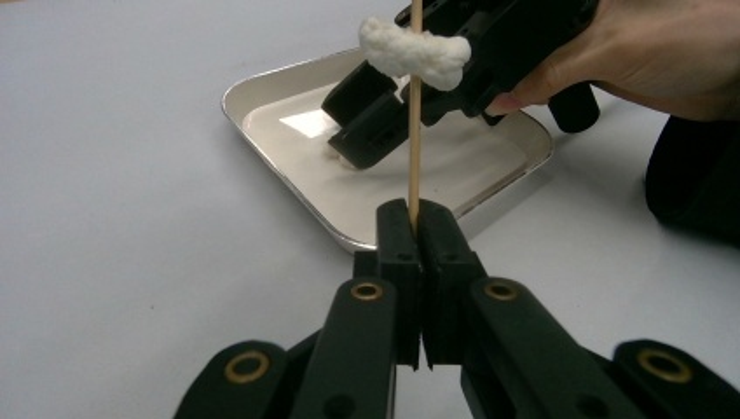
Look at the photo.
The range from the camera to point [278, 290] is 6.2 inches.
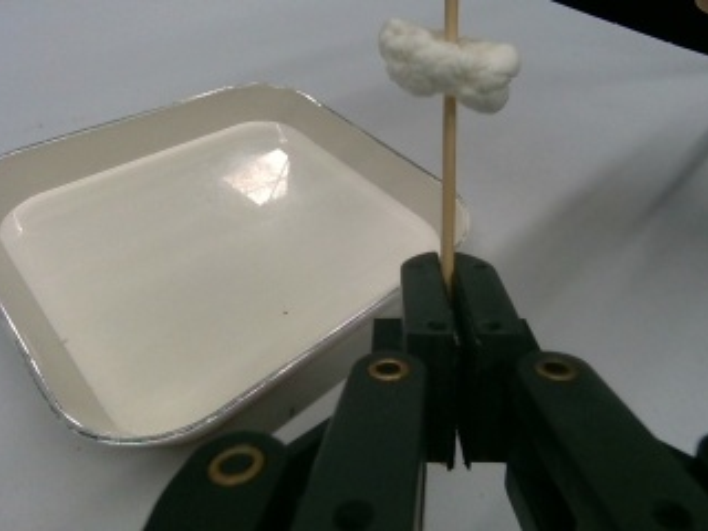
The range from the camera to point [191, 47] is 12.5 inches.
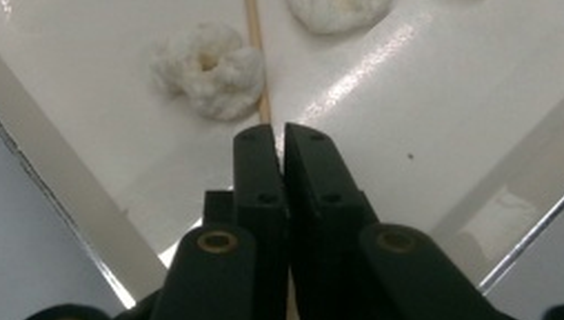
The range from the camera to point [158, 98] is 4.8 inches.
